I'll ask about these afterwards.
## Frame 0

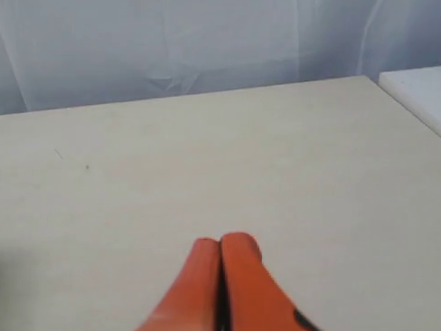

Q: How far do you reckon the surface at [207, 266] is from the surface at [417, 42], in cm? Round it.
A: 82 cm
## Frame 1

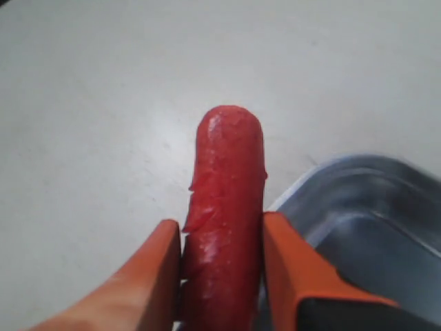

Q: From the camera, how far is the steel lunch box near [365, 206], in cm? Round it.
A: 22 cm
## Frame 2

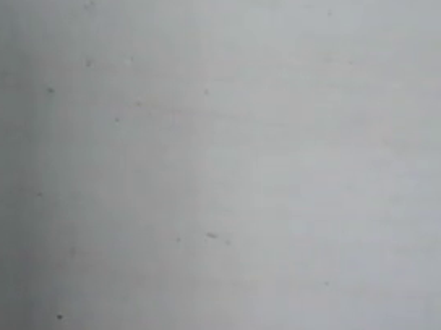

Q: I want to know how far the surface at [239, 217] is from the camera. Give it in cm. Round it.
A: 19 cm
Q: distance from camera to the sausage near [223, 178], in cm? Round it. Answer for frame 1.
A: 11 cm
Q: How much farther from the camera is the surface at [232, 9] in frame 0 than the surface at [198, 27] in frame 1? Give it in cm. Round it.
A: 35 cm
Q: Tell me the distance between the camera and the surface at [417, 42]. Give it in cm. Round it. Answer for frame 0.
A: 80 cm
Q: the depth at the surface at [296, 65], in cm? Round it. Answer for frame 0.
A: 78 cm
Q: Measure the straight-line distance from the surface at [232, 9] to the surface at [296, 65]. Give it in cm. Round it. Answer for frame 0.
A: 15 cm
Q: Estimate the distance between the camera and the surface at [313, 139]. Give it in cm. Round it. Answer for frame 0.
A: 59 cm
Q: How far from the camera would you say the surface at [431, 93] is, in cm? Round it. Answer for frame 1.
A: 25 cm
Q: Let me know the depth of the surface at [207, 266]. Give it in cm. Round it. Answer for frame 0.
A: 10 cm
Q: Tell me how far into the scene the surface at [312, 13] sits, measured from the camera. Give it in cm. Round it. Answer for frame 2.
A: 20 cm
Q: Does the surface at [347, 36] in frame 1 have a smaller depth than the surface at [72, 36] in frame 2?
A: No
